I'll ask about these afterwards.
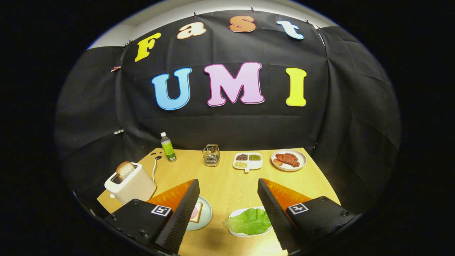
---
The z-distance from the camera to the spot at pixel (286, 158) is 0.562 m.
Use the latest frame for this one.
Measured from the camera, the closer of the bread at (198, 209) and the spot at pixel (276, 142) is the bread at (198, 209).
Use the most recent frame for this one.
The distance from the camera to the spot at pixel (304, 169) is 0.479 m.
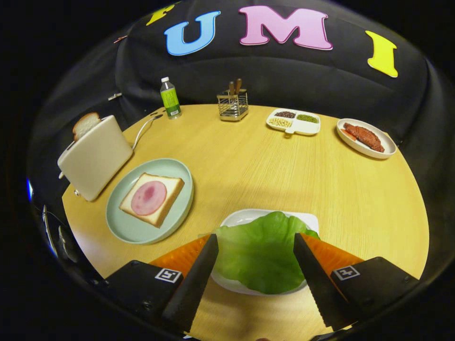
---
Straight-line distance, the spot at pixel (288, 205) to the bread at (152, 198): 0.226 m.
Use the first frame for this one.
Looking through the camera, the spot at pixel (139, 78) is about 0.725 m away.
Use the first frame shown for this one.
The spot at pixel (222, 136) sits 0.824 m from the camera.
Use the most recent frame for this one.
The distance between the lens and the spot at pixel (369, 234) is 0.140 m.
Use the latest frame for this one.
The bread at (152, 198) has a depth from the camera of 0.242 m.
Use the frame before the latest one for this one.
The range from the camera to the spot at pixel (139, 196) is 0.285 m.
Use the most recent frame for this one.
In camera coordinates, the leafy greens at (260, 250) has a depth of 0.144 m.
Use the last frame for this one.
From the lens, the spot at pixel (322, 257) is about 0.080 m away.
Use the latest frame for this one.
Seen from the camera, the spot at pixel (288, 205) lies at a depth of 0.221 m.
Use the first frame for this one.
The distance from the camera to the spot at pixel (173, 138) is 0.874 m.
